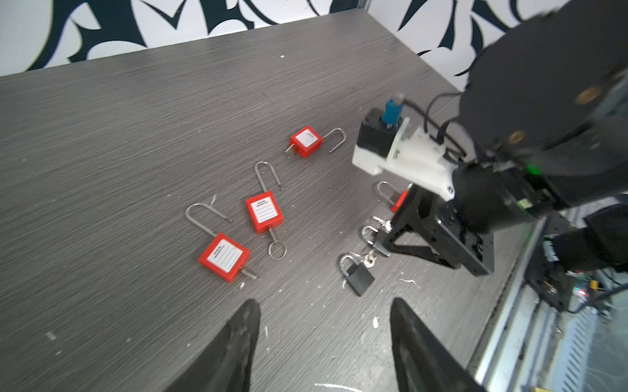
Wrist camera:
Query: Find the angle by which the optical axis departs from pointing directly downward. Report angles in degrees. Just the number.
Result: 30
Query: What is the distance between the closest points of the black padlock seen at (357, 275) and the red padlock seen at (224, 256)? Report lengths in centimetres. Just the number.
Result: 11.3
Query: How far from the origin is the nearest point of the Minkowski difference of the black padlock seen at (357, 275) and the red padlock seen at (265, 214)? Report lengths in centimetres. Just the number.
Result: 7.7
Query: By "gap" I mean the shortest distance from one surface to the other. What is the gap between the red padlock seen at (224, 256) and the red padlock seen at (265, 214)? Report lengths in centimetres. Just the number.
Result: 2.4
